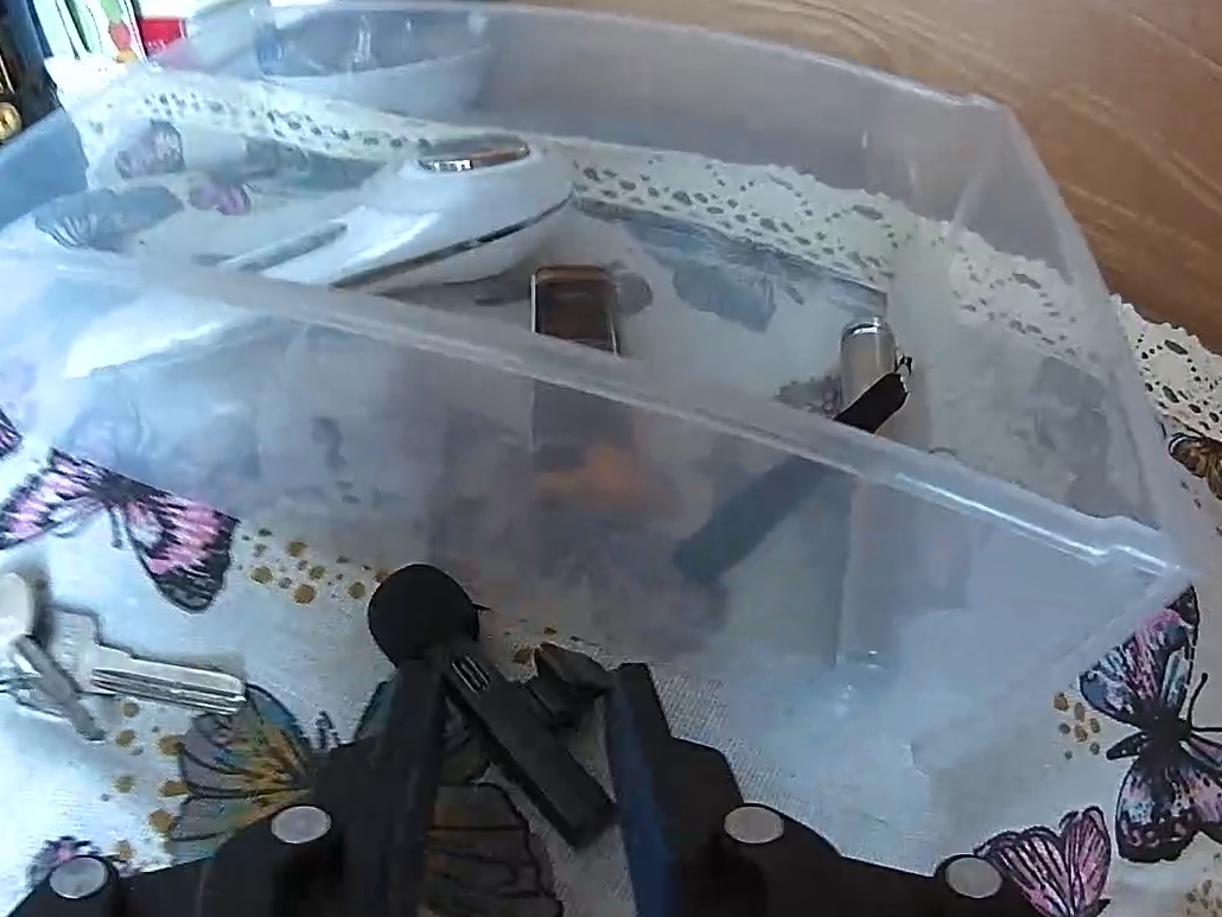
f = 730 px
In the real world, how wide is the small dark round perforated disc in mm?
20 millimeters.
